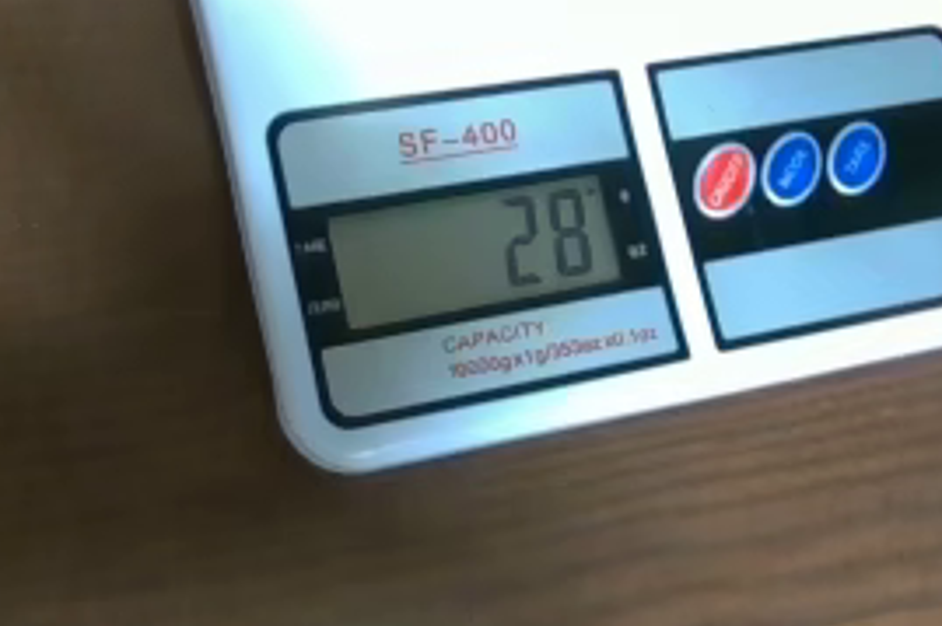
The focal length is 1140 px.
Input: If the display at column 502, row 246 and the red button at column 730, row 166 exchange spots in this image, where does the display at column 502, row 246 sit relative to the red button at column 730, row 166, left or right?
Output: Right
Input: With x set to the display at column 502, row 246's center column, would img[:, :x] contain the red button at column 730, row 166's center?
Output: No
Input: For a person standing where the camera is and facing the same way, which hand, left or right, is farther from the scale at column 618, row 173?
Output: Left
